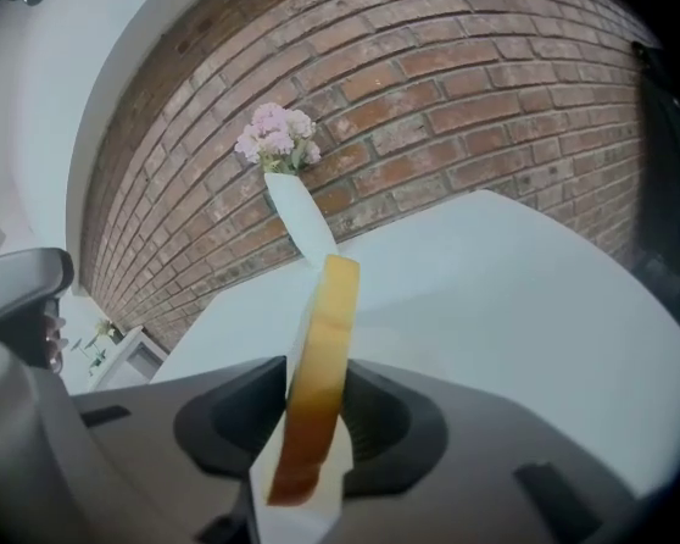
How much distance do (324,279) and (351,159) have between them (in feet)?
1.023

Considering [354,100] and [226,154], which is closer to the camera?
[354,100]

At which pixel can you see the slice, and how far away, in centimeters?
[323,327], 9.5 centimeters

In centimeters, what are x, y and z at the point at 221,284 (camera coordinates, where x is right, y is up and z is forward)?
(-38.5, -4.3, 52.4)

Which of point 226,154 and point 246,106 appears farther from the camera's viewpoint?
point 226,154

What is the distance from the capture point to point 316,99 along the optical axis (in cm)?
26.0

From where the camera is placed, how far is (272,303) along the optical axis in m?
0.347

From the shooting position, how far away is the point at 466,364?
13.7 centimetres

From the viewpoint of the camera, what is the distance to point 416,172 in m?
0.326

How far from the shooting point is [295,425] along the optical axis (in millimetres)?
78

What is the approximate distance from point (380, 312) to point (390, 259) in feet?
0.348

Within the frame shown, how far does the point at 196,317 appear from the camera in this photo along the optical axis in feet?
2.124

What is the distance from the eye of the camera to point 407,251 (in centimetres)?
29.2

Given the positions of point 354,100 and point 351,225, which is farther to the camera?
point 351,225

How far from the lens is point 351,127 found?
28.9 cm

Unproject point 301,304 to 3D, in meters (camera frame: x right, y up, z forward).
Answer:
(-0.064, -0.055, 0.304)

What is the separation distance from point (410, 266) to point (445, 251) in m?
0.057

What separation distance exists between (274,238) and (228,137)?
0.255 metres
